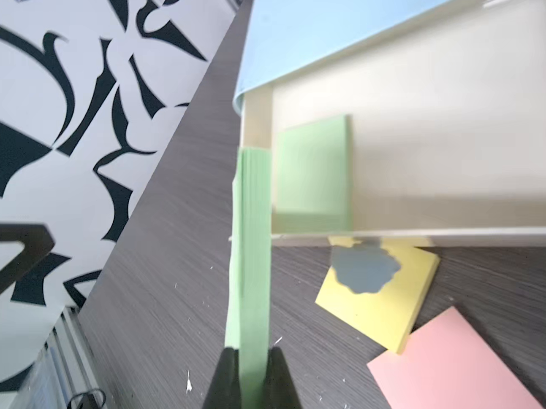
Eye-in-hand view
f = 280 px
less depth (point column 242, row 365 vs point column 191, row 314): point column 242, row 365
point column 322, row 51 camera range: 15.6 cm
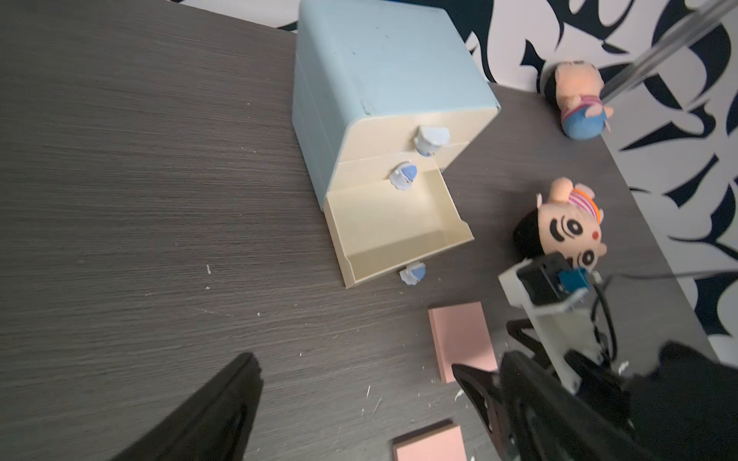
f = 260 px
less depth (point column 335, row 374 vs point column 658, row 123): point column 335, row 374
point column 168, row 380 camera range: 22.3 cm
